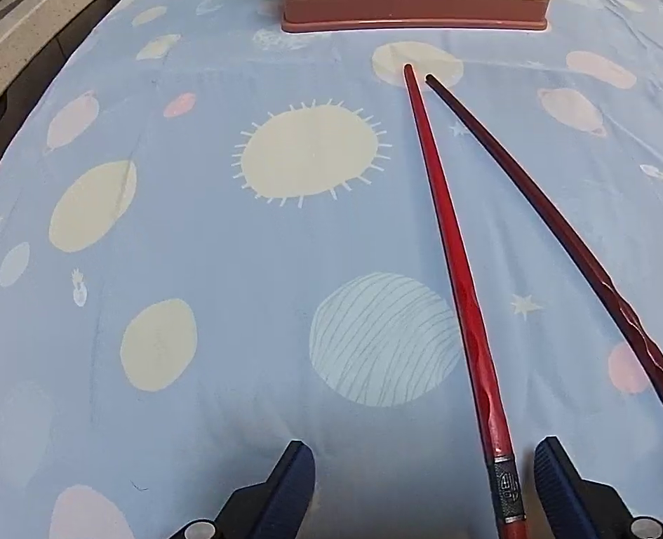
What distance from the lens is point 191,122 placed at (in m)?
0.209

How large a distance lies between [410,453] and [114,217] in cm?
15.9

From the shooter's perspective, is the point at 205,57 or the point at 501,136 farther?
the point at 205,57

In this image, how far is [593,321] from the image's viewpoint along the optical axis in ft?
0.427

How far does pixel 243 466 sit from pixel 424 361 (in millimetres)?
65

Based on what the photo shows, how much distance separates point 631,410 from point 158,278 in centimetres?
17.7

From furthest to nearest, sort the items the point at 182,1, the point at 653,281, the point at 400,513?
the point at 182,1 > the point at 653,281 > the point at 400,513

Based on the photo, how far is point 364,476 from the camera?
0.371 ft

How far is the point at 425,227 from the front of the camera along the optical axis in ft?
0.516

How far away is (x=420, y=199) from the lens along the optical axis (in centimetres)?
16.5

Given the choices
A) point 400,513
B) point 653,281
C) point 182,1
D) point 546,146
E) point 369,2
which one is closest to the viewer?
point 400,513

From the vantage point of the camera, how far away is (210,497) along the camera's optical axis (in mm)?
114

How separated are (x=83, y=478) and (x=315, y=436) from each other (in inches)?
3.46

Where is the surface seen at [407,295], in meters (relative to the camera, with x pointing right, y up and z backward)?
(0.025, -0.008, -0.143)

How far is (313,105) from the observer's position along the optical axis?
20.5cm

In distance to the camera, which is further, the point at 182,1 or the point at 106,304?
the point at 182,1

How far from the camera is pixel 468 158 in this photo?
0.576 feet

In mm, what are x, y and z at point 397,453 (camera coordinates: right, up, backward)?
(18, -53, -115)

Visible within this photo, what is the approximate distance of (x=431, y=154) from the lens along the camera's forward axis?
17.6cm

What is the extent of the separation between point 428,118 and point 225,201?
0.324 feet

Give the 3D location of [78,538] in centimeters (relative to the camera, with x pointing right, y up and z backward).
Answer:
(-9.5, -8.5, -11.0)

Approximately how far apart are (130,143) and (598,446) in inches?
9.82

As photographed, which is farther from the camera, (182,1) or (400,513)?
(182,1)
